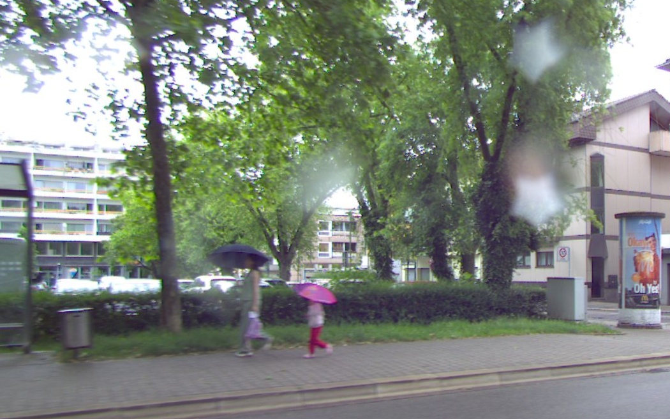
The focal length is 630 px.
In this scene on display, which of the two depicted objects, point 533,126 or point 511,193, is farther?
point 511,193

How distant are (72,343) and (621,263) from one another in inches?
549

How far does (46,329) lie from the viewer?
13.2m

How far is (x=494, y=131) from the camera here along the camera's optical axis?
54.0 feet

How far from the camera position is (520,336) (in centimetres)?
1178

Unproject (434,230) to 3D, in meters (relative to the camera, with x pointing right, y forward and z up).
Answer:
(3.50, 21.72, -0.68)

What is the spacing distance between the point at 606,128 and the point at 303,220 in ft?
68.3

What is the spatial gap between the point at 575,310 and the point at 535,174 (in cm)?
382

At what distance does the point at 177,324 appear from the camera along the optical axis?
41.1 ft

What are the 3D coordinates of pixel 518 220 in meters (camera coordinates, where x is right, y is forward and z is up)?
(5.15, 17.11, -0.29)

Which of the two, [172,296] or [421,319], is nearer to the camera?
[172,296]

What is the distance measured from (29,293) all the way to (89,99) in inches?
169

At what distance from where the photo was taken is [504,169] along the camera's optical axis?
1703 centimetres

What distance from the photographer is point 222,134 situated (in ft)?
52.8

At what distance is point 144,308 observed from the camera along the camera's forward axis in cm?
1396

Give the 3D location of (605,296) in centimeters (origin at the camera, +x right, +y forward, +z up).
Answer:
(1651, 3621, -508)

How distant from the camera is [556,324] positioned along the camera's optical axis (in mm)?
13664

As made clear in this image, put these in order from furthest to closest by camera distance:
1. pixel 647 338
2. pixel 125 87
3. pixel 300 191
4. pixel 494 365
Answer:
pixel 300 191 → pixel 125 87 → pixel 647 338 → pixel 494 365

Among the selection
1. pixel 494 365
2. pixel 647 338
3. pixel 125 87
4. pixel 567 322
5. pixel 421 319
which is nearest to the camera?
pixel 494 365

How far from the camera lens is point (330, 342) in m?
10.2

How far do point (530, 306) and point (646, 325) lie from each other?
3332 mm

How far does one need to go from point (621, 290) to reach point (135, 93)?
13413mm
